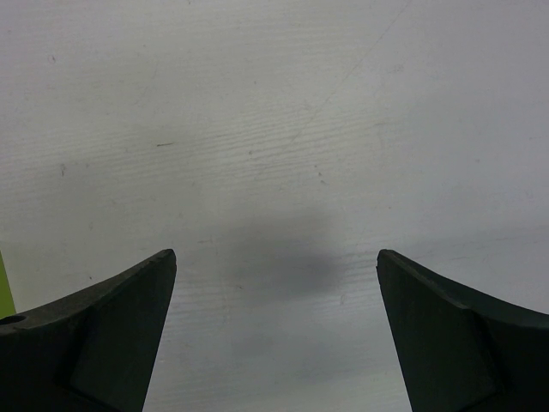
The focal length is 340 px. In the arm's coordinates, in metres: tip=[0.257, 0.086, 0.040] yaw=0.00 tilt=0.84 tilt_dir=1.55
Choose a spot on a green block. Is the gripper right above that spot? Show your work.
Green block: pixel (6, 300)
Where the gripper would land: (277, 237)
Offset right in the image ≈ -0.160 m
Offset up in the image ≈ -0.036 m
Image right, in the arm's axes = (cos(yaw), sin(yaw)) = (cos(0.00), sin(0.00)) = (1.000, 0.000)
Image up, in the arm's axes = (-sin(yaw), cos(yaw)) = (0.000, 1.000)
Move = offset right * image right + offset up * image up = -0.160 * (1.000, 0.000) + (-0.036) * (0.000, 1.000) = (-0.160, -0.036) m
Goal = tip + move = (0.257, 0.086) + (-0.160, -0.036) = (0.097, 0.050) m
Length of the move = sqrt((-0.160)^2 + (-0.036)^2) = 0.164 m
Lined up (within 0.02 m)? 0.164 >= 0.02, so no
